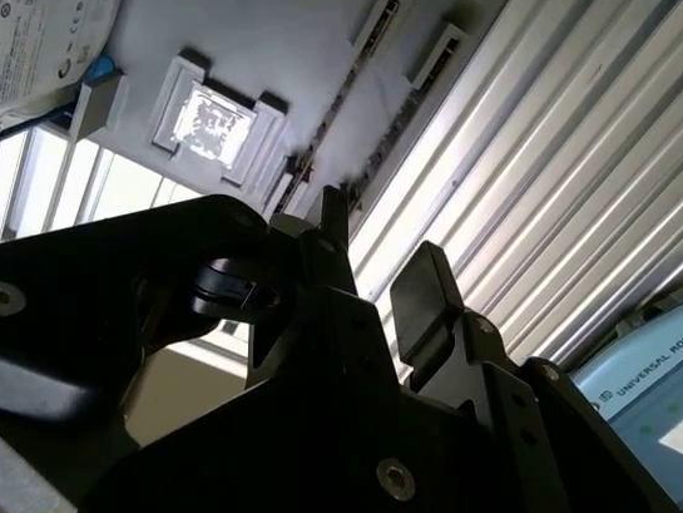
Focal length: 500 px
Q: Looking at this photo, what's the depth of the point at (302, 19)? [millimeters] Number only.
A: 258
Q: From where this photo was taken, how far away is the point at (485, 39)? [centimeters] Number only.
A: 26.9
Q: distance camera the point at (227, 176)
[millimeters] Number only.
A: 293
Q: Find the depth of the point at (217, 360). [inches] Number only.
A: 15.2
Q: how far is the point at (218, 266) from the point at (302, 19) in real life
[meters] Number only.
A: 0.203
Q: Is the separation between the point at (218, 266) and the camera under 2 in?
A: No
